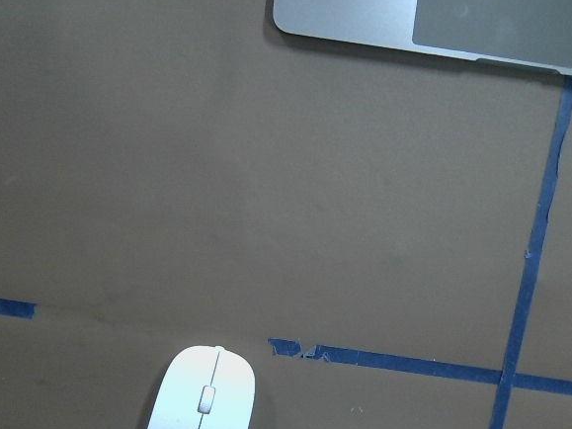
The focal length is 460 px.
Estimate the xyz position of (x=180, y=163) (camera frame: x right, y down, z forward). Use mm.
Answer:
(-64, -31, 276)

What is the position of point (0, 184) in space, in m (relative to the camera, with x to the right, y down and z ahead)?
(-0.168, -0.018, 0.268)

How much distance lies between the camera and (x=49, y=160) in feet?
0.883

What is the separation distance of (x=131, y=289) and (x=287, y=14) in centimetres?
19.0

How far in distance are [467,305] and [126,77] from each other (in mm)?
254

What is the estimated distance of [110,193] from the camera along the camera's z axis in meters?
0.273

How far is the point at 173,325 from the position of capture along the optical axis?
0.282m

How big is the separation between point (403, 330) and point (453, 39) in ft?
0.603

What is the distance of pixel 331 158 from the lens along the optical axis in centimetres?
28.3

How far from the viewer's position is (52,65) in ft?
0.871

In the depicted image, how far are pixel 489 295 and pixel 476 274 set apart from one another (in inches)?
0.64

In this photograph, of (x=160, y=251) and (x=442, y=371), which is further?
(x=442, y=371)

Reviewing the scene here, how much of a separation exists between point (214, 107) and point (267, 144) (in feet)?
0.126

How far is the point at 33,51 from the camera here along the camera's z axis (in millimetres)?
264

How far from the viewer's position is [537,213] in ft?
0.971

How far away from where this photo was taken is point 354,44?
0.916ft

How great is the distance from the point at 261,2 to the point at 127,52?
8.4cm

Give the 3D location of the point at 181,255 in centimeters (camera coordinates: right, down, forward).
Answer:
(-6.4, 2.5, 28.0)

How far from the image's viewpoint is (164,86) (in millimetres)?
272
